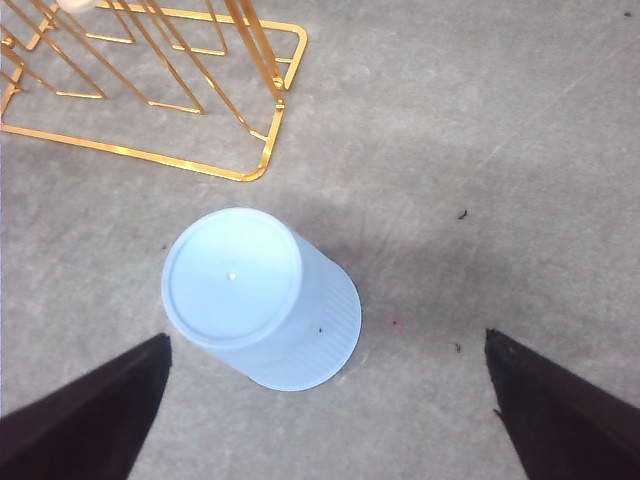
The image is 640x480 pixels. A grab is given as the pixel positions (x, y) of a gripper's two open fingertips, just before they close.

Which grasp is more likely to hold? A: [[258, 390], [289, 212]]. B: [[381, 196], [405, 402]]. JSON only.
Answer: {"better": "A", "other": "misses"}

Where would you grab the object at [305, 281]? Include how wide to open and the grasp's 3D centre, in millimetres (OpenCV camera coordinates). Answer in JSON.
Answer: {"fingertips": [[220, 384], [318, 227]], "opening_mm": 79, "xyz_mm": [-25, 28, 199]}

